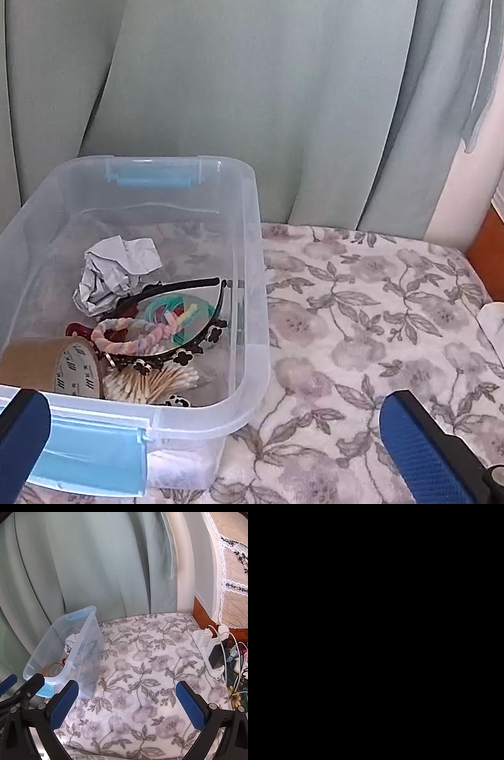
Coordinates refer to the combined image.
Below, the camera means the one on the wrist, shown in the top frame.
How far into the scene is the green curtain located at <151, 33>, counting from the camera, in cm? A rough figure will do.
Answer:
Close to 36 cm.
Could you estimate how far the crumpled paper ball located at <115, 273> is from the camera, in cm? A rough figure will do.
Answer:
About 39 cm from the camera.
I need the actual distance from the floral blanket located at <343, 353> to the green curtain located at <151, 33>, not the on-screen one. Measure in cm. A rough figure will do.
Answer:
The distance is about 40 cm.
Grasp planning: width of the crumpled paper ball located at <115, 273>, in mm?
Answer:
About 64 mm, judging by the image.
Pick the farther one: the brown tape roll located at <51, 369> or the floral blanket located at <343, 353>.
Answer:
The floral blanket.
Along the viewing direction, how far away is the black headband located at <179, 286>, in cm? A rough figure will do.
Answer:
43 cm, roughly.
